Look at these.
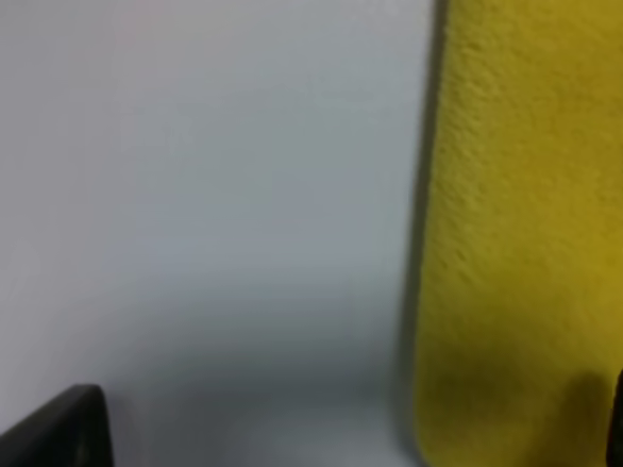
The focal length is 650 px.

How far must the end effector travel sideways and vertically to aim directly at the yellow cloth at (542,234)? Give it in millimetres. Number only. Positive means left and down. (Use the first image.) [-37, -29]
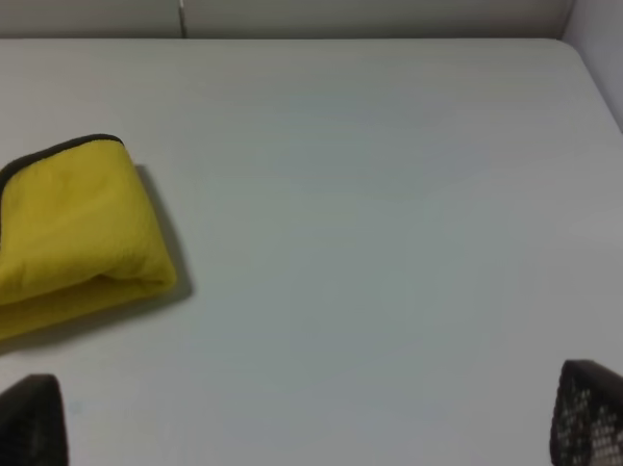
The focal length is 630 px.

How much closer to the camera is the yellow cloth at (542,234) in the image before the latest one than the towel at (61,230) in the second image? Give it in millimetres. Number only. 304
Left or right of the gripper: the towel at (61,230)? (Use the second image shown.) left
